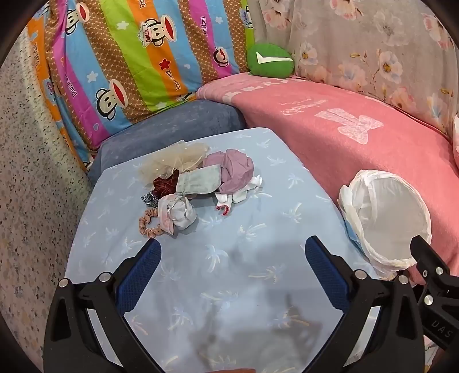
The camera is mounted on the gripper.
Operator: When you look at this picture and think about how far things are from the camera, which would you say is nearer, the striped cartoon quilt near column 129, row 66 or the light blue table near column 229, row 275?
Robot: That would be the light blue table.
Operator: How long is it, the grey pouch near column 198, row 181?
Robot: 3.6 inches, roughly.
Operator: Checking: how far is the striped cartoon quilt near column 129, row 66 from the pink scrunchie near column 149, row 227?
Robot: roughly 33.9 inches
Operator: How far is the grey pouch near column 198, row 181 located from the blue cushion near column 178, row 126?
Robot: 19.8 inches or so.
